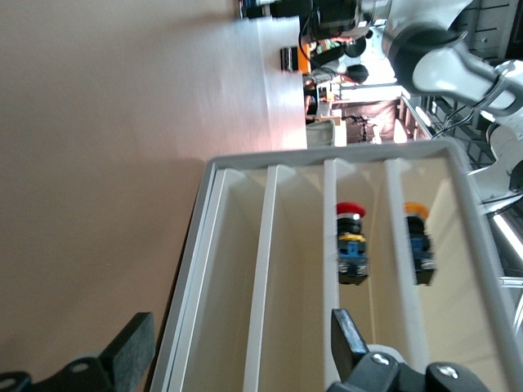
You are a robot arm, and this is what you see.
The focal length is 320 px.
tool tip to the red-capped button, in tool frame
Use centimeters.
Answer:
Right: 9.6 cm, up: 3.9 cm, forward: 16.5 cm
